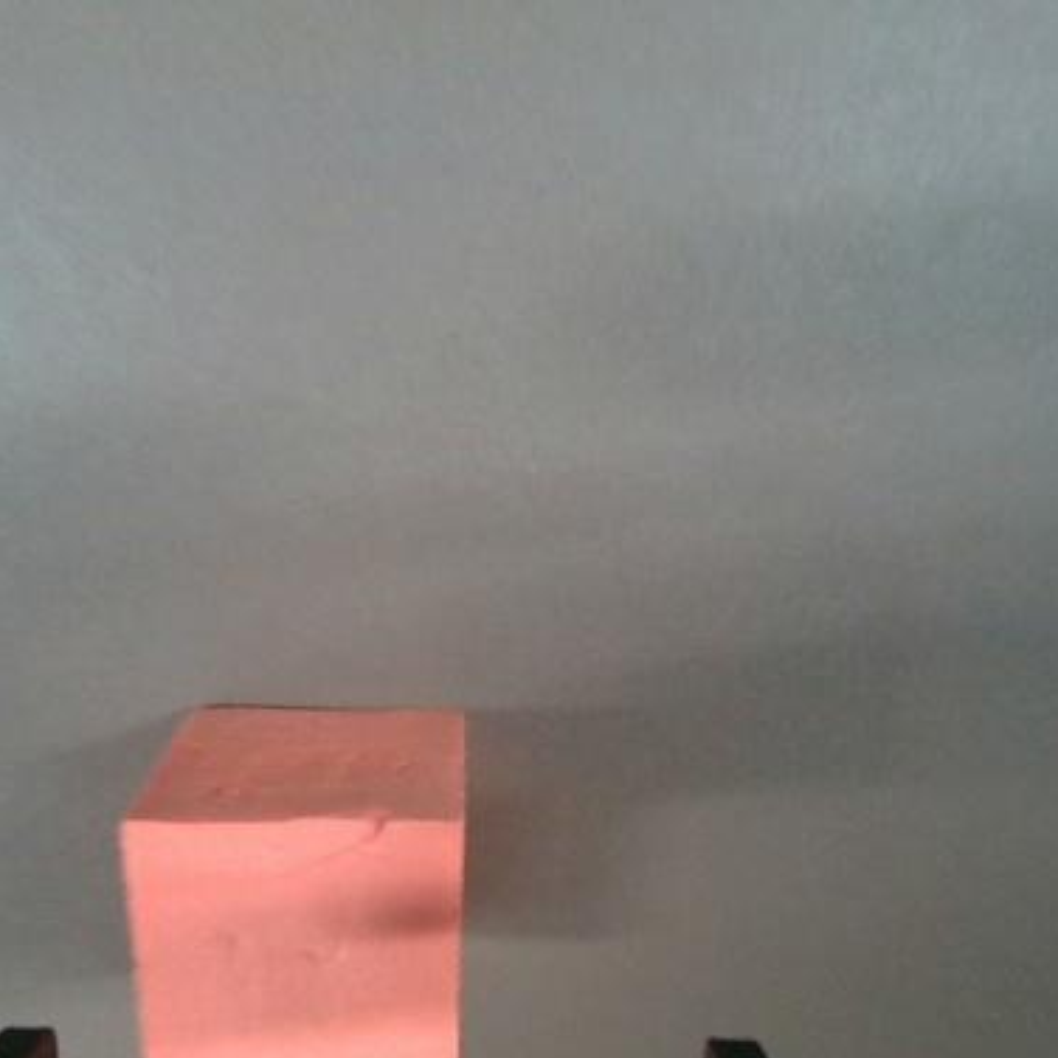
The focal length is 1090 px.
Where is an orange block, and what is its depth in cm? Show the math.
Position in the image: (294, 837)
Endpoints: (127, 895), (459, 900)
Apparent size = √((459 - 127)² + (900 - 895)²) = 332 px
Physical size ≈ 6.1 cm
Distance from the camera = focal length · physical size / apparent size = 1090 · 6.1 / 332 = 20.0 cm
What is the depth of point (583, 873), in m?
0.26
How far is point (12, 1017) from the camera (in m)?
0.28
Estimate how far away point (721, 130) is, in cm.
20.4
